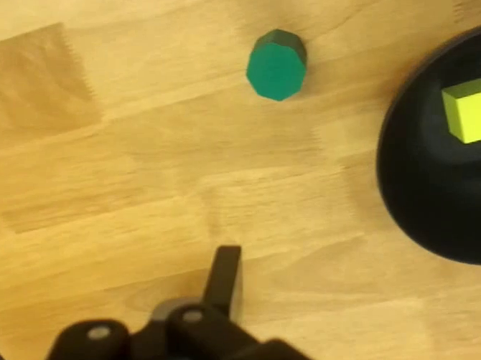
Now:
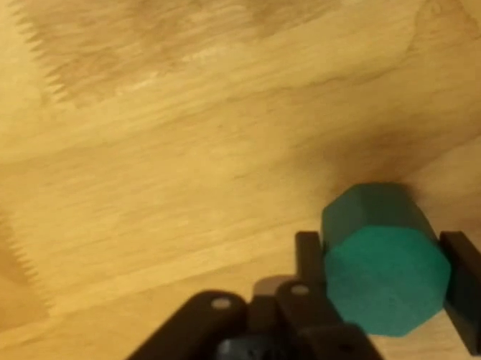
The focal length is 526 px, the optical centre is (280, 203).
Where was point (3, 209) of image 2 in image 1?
[79, 55]
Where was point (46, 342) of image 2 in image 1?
[98, 137]
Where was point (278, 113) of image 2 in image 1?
[231, 10]
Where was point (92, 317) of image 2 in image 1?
[125, 122]
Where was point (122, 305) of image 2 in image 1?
[143, 115]
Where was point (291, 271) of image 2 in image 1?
[236, 99]
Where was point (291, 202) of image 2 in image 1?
[237, 60]
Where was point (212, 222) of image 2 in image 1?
[194, 69]
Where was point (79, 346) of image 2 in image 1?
[117, 140]
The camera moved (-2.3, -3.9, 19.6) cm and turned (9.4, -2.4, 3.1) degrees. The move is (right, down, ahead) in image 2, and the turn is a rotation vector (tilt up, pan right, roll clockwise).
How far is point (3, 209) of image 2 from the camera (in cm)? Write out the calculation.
Match in image 1: (79, 55)
Lens distortion: small
Corrected for the turn = (79, 55) rotated by (-9.4, 2.4, -3.1) degrees = (104, 156)
Shift in x = 104 - 3 = 101 px
Pixels from centre = 104 - 280 = -176 px
Depth = (focal length * move right - pixels from centre * move ahead) / shift = (526 * (-2.3) - (-176) * 19.6) / 101 = (-1209.8 - (-3449.6)) / 101 = 2239.8 / 101 = 22.2 cm
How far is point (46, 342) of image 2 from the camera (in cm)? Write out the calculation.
Match in image 1: (98, 137)
Lens distortion: small
Corrected for the turn = (98, 137) rotated by (-9.4, 2.4, -3.1) degrees = (122, 233)
Shift in y = 233 - 342 = -109 px
Pixels from centre = 233 - 203 = 30 px
Depth = (focal length * move down - pixels from centre * move ahead) / shift = (526 * (-3.9) - 30 * 19.6) / (-109) = (-2051.4 - 588) / (-109) = -2639.4 / (-109) = 24.2 cm
